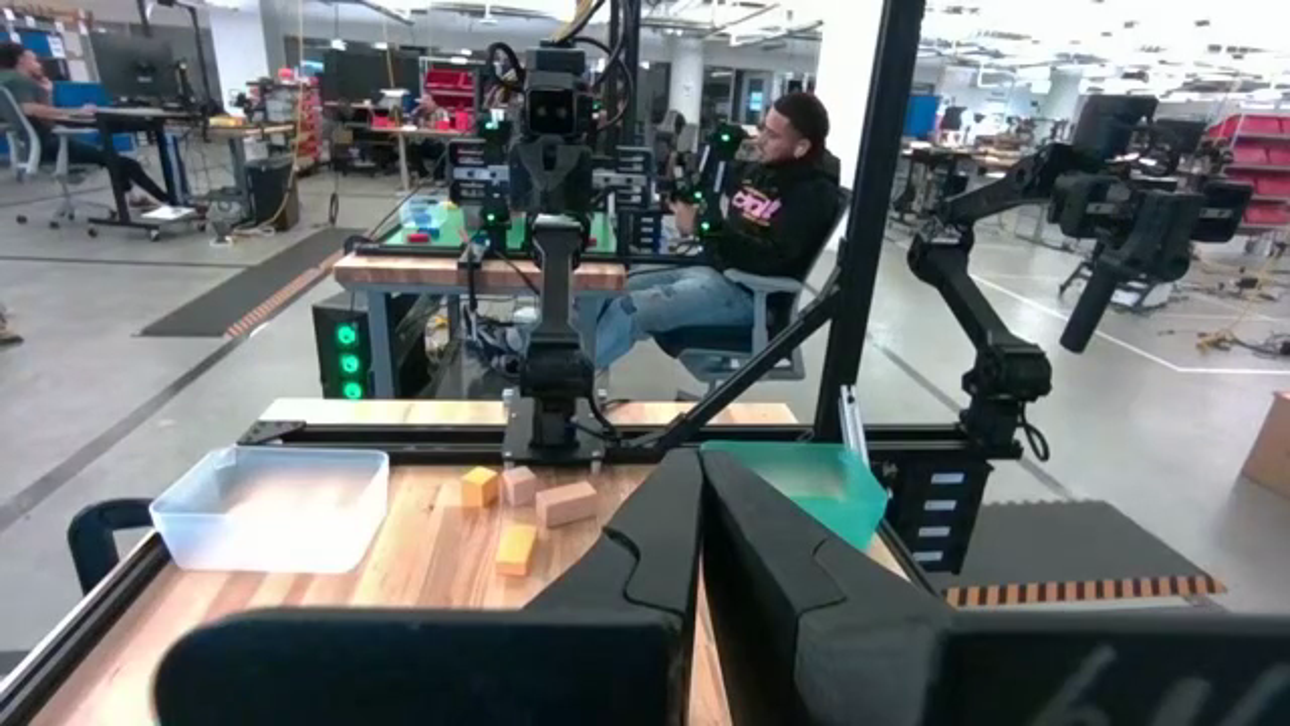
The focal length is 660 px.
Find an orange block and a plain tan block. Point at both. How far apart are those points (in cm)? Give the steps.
Orange block: pixel (517, 543), depth: about 66.4 cm
Plain tan block: pixel (567, 503), depth: about 71.4 cm
Offset in the image plane: about 5.5 cm
Depth offset = 71.4 - 66.4 = 5.0 cm
Distance = sqrt(offset in the image plane^2 + depth offset^2) = sqrt(5.5^2 + 5.0^2) = 7.4 cm
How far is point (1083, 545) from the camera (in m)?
2.11
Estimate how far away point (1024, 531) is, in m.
2.18
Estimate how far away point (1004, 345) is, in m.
0.86
